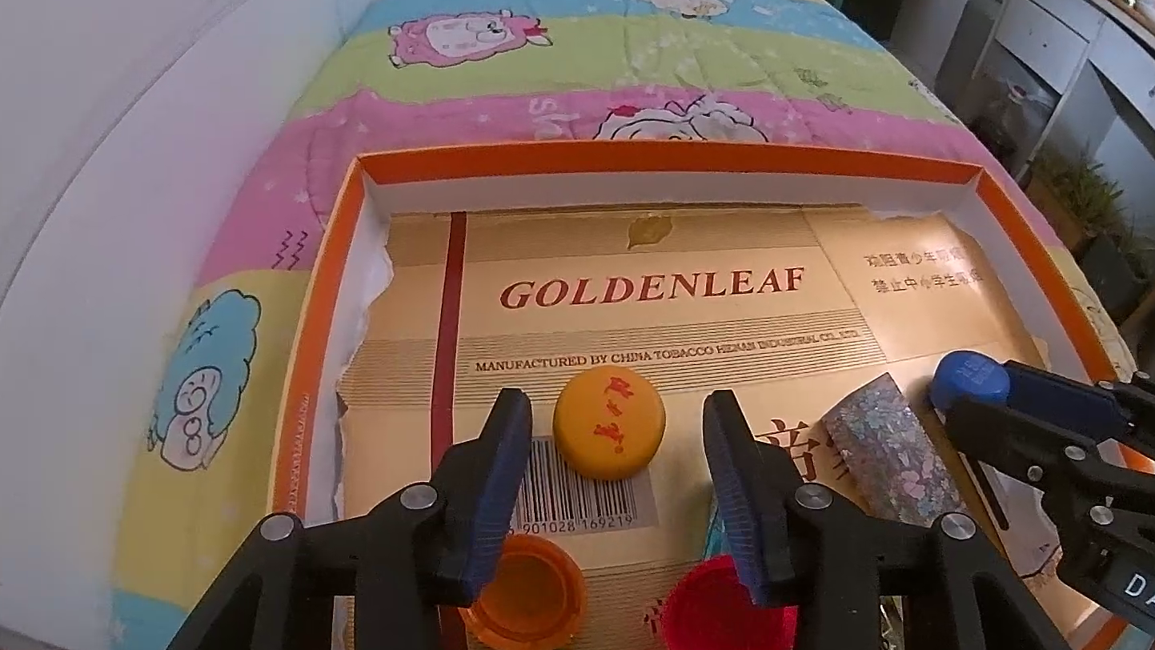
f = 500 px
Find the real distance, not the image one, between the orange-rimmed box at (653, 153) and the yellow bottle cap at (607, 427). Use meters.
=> about 0.106 m
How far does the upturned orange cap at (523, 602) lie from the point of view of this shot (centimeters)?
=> about 9.6 cm
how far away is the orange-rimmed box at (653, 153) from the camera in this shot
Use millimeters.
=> about 184 mm
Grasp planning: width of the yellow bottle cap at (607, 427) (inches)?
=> about 1.1 in
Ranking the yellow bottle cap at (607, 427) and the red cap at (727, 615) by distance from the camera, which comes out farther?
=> the yellow bottle cap
